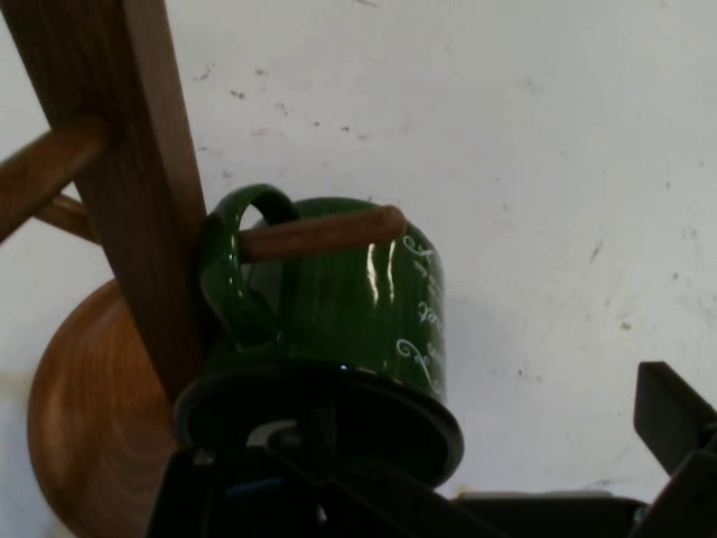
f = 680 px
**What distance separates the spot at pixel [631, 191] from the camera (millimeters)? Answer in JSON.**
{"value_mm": 409}

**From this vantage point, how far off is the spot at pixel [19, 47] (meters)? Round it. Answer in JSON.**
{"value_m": 0.13}

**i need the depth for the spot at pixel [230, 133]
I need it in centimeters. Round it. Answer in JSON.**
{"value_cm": 41}

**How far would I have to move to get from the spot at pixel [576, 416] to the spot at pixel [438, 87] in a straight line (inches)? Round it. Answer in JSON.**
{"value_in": 9}

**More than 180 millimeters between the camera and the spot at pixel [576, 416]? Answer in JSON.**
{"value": true}

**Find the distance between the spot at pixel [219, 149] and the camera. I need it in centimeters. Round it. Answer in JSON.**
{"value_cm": 41}

